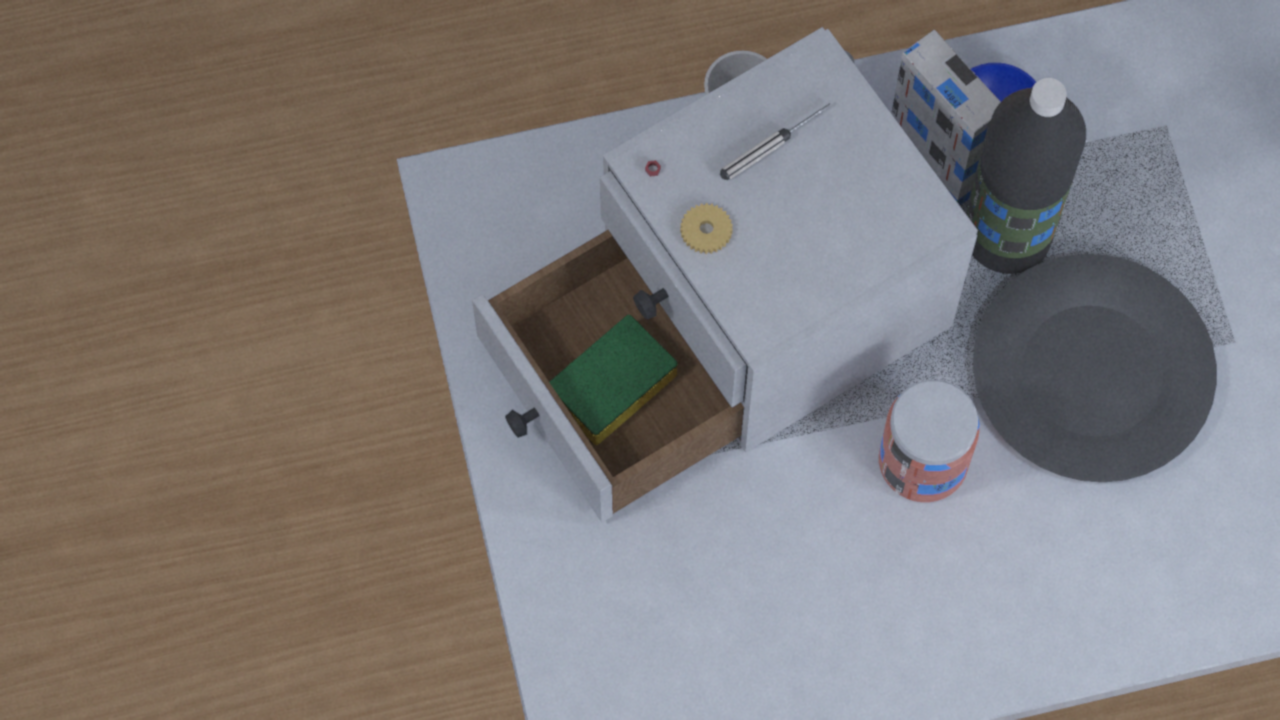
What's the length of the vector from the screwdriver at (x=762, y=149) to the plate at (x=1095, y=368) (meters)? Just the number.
0.42
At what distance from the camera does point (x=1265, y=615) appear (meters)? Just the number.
2.72
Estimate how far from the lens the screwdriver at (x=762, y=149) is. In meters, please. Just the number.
2.63
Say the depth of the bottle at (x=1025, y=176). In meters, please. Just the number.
2.63
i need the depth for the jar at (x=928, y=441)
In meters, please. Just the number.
2.66
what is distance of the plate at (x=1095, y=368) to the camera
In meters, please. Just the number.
2.80
